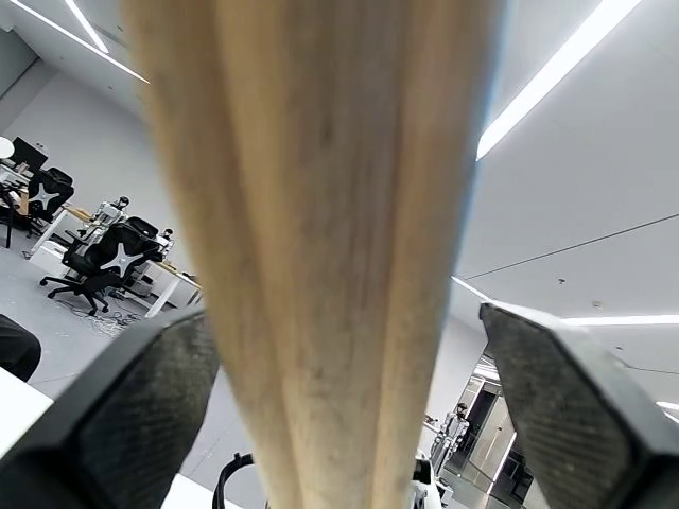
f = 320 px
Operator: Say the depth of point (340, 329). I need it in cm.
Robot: Seen from the camera, point (340, 329) lies at a depth of 6.1 centimeters.
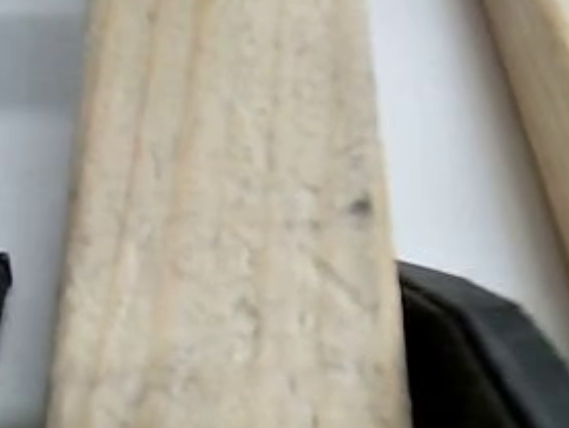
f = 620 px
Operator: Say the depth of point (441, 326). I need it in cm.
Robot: Seen from the camera, point (441, 326) lies at a depth of 7.3 centimeters.
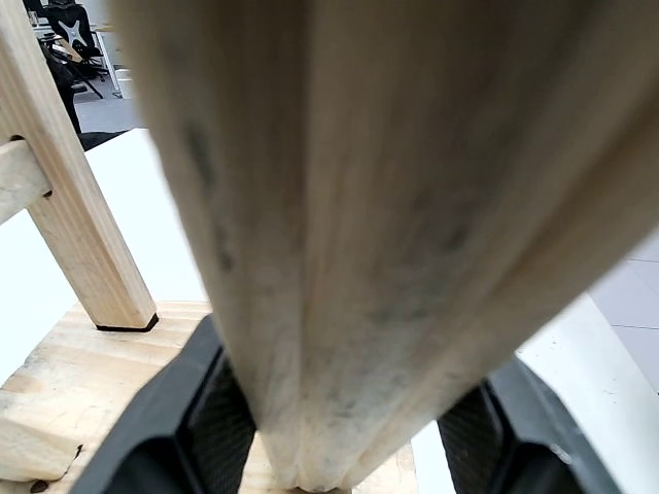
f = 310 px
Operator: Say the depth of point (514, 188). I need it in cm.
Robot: Seen from the camera, point (514, 188) lies at a depth of 3.3 centimeters.
